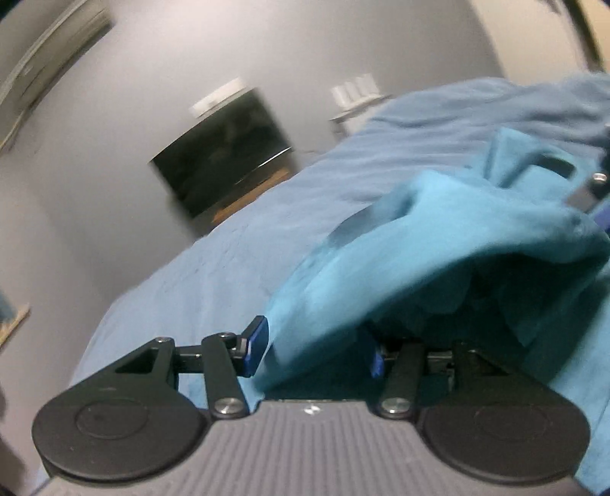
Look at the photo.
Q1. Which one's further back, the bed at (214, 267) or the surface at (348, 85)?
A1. surface at (348, 85)

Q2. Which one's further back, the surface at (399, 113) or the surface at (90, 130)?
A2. surface at (90, 130)

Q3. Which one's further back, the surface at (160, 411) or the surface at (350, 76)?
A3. surface at (350, 76)

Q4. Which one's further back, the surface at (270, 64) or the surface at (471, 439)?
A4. surface at (270, 64)

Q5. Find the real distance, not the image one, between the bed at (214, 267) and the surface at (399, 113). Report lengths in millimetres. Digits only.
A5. 721

